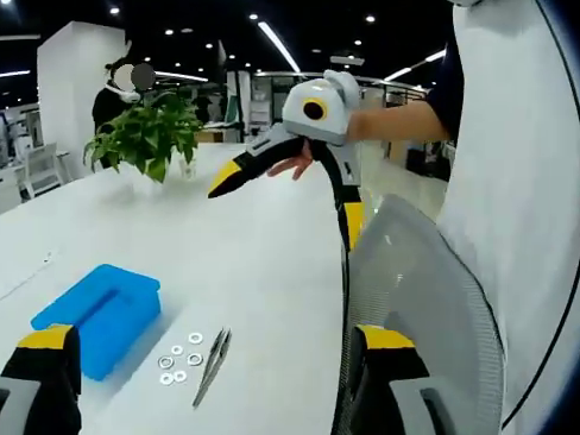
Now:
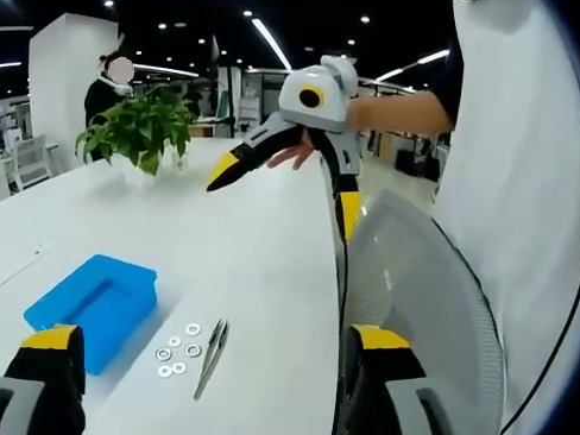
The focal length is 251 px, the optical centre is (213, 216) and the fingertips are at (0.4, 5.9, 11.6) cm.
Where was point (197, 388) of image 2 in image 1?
[197, 395]
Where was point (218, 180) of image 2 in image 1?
[218, 188]
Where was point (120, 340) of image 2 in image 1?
[123, 348]
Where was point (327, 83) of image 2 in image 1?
[330, 96]
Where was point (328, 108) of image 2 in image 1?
[331, 121]
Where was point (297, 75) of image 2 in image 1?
[302, 87]
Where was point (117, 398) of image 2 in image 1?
[118, 405]
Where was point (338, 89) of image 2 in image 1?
[340, 102]
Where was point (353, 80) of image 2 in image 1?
[355, 93]
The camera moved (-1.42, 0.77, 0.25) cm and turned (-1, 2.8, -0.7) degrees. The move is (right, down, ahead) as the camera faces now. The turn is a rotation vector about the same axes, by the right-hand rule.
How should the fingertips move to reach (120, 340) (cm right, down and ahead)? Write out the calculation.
In image 1: (123, 348)
Lens distortion: too large to triangulate
Estimated depth ≈ 26.8 cm
Right of the camera ≈ -11.4 cm
Down from the camera ≈ 15.3 cm
Offset = (right, down, depth) − fingertips = (-11.4, 15.3, 26.8) − (0.4, 5.9, 11.6) = (-11.8, 9.4, 15.2) cm
Would closing now pinch that exact spot? no
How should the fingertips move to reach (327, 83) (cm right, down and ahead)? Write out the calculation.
In image 1: (330, 96)
Lens distortion: too large to triangulate
Estimated depth ≈ 20.6 cm
Right of the camera ≈ 11.4 cm
Down from the camera ≈ -13.2 cm
Offset = (right, down, depth) − fingertips = (11.4, -13.2, 20.6) − (0.4, 5.9, 11.6) = (11.0, -19.1, 9.0) cm
Would closing now pinch that exact spot? no
